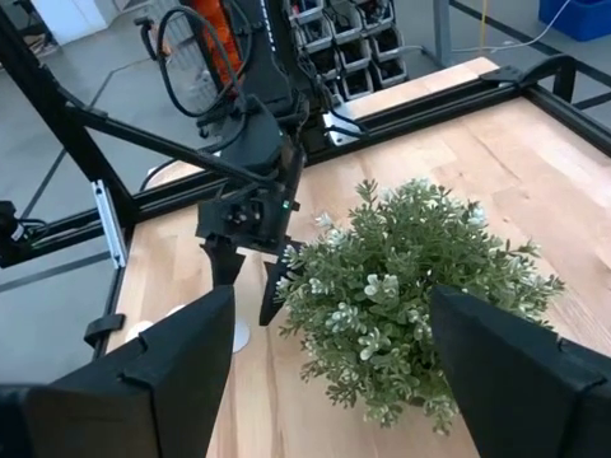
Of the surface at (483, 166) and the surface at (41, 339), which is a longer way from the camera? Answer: the surface at (41, 339)
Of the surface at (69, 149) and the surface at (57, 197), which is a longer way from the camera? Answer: the surface at (57, 197)
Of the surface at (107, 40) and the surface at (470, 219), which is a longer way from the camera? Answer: the surface at (107, 40)
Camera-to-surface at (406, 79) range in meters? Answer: about 2.50 metres
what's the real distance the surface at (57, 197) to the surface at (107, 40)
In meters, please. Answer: about 3.15 metres
